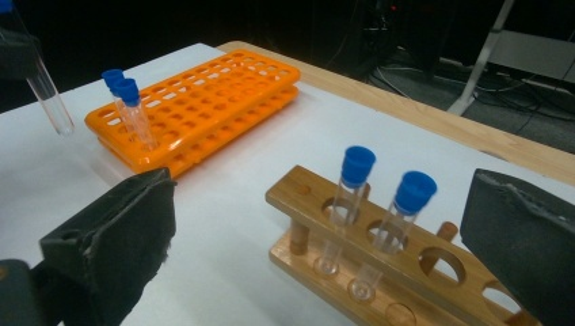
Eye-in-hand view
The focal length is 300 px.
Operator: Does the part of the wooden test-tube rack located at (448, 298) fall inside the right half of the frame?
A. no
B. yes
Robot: B. yes
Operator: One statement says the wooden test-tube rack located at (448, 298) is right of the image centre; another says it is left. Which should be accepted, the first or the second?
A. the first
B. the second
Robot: A. the first
